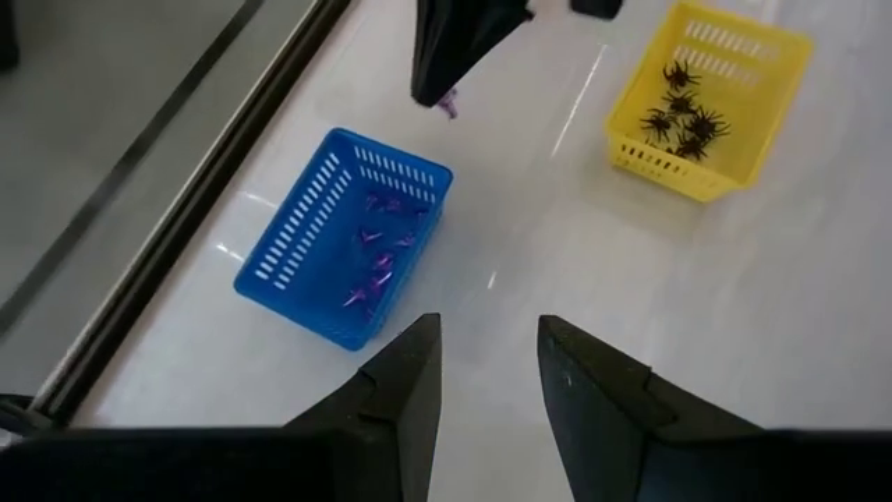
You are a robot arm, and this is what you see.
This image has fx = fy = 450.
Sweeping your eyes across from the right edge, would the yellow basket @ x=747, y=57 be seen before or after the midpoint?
Before
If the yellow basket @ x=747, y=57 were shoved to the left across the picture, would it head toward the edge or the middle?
The middle
